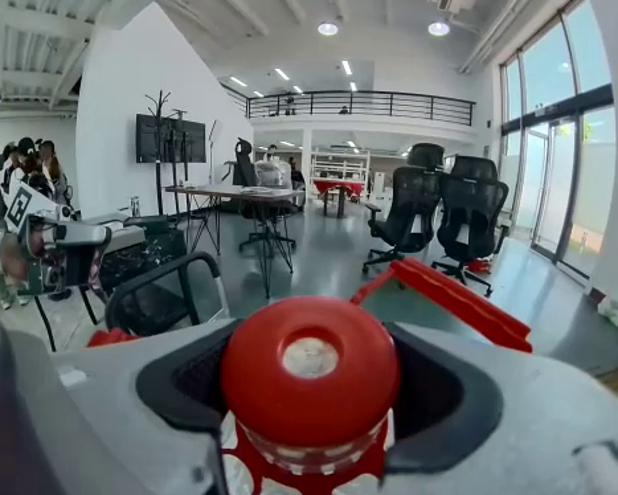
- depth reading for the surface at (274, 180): 329 cm.
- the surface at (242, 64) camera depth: 532 cm.
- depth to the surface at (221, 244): 234 cm.
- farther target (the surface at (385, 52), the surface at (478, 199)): The surface at (385, 52).
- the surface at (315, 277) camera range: 177 cm.
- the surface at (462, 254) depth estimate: 135 cm.
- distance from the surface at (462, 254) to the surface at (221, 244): 248 cm.
